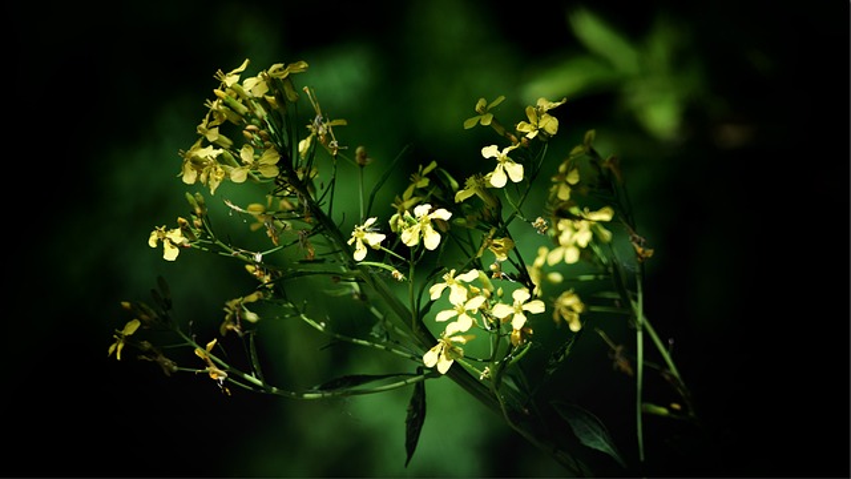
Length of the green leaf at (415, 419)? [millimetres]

31

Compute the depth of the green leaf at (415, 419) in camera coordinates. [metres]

0.459

